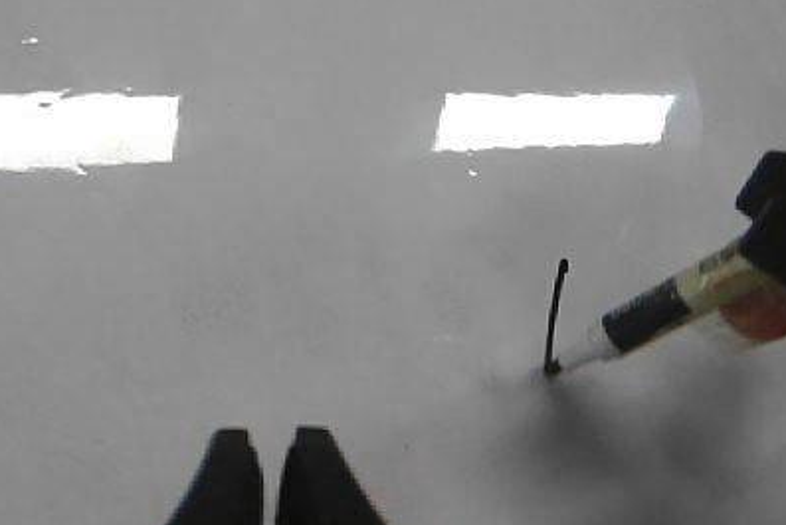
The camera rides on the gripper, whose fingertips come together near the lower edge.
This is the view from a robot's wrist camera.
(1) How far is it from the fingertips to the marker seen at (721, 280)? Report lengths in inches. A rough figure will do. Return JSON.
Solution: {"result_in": 9}
